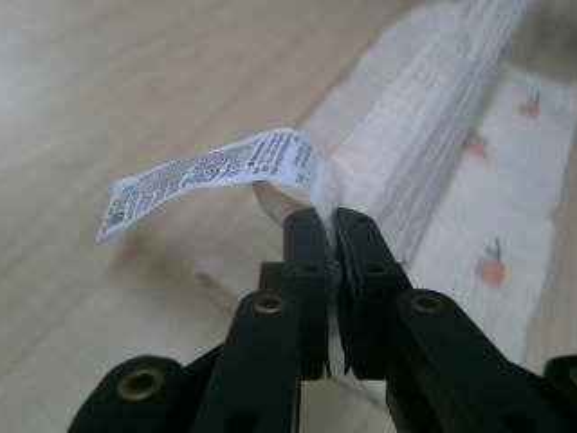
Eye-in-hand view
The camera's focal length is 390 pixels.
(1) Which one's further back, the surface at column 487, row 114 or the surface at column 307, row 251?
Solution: the surface at column 487, row 114
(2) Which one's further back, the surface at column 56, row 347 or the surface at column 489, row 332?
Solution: the surface at column 489, row 332
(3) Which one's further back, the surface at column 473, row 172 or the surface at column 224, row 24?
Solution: the surface at column 224, row 24
